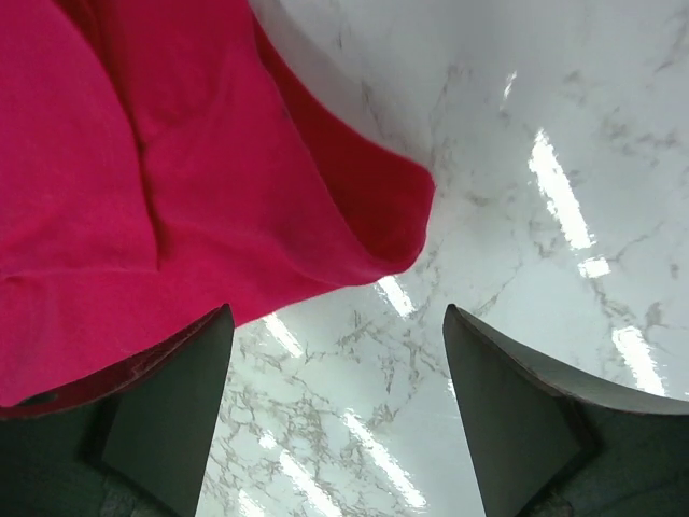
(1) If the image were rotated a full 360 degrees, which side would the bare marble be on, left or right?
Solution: Right.
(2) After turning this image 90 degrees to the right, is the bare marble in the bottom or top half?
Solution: Bottom.
